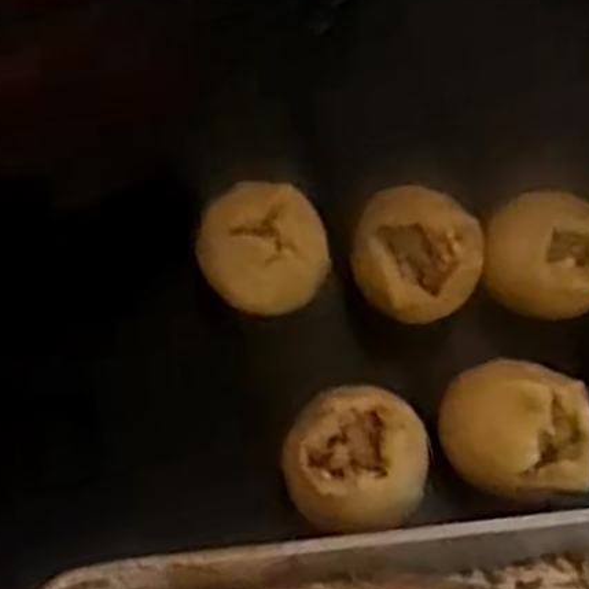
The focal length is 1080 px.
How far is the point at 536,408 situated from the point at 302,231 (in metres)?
0.16

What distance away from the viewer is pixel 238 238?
602 millimetres

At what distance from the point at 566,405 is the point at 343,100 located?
38.7cm

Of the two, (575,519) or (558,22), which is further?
(558,22)

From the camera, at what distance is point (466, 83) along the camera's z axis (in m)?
0.90

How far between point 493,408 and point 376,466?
6.8 centimetres

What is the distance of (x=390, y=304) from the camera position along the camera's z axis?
60.7 centimetres

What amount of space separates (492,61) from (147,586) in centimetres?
55.0

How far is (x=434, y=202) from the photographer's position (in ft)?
2.02

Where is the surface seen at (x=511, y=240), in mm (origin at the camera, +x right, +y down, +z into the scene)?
(121, -30, 615)

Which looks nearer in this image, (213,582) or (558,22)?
(213,582)

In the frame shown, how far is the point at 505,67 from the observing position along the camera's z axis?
2.938 feet

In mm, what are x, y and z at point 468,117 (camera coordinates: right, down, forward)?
(139, -142, 878)

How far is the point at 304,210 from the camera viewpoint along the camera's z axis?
0.61m

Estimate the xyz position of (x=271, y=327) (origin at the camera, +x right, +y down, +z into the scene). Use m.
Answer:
(-0.017, 0.023, 0.766)

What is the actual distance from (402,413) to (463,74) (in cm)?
42.9

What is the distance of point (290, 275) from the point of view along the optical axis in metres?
0.61

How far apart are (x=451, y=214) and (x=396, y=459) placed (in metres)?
0.15

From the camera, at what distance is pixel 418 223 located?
0.62 m

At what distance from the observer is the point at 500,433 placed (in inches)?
22.06
